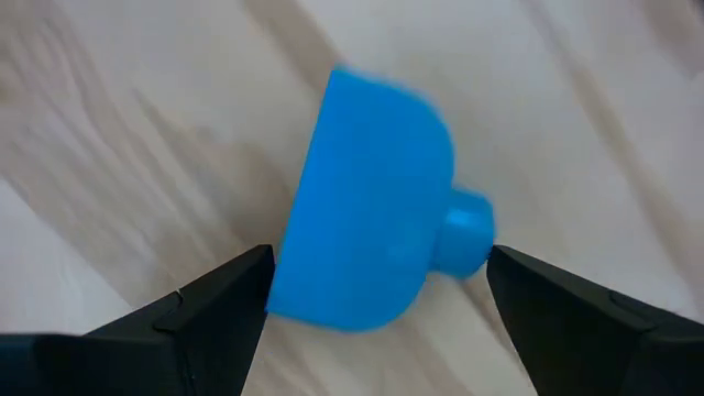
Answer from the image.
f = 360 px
Q1. I need the distance from the fingertips to the blue block.
A. 3 cm
B. 6 cm
A1. A. 3 cm

